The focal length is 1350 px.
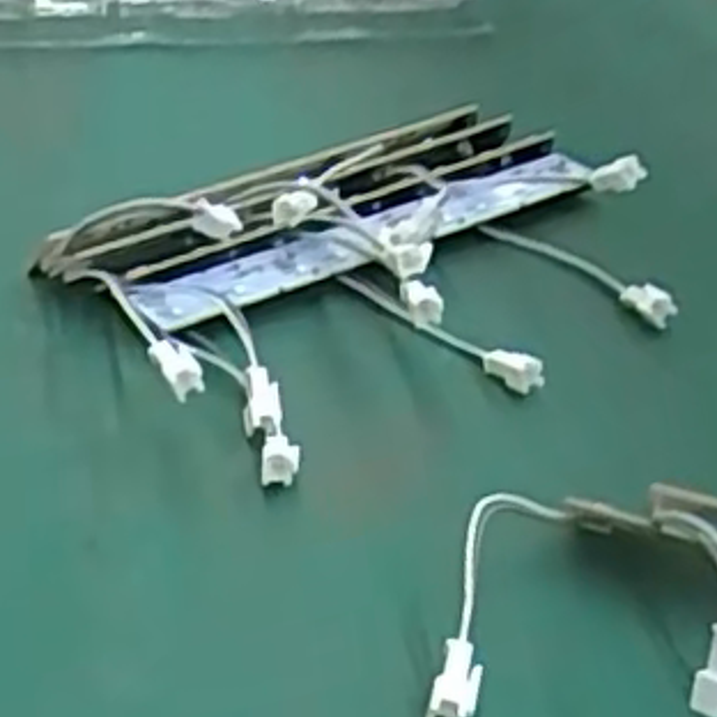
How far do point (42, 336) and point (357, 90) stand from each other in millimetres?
289

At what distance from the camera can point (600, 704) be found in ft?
0.987

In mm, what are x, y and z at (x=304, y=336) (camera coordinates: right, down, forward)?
(-17, -7, 422)

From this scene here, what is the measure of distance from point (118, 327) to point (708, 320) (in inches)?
7.78

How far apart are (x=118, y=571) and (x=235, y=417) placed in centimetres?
7.1

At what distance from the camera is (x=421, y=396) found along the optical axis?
1.333ft

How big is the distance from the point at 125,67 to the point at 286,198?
0.218 m

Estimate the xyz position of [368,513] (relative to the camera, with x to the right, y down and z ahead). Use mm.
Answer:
(3, 40, 351)

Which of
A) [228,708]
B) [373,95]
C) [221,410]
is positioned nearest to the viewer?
[228,708]

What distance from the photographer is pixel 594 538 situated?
348mm

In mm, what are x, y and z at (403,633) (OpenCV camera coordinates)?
(11, 65, 316)

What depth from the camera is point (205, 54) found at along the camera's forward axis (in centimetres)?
63.7

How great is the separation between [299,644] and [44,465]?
0.328ft

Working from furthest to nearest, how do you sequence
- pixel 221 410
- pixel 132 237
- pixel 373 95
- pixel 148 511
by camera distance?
pixel 373 95, pixel 132 237, pixel 221 410, pixel 148 511

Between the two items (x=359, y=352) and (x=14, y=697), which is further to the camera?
(x=359, y=352)

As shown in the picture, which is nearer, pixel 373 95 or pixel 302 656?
pixel 302 656

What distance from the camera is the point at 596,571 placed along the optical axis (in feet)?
1.117

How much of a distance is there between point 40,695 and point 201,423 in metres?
0.108

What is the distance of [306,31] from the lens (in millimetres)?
647

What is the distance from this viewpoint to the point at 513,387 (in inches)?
15.90

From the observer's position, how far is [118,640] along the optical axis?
30.6cm

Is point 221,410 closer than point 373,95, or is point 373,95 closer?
point 221,410

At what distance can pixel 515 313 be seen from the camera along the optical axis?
17.36 inches
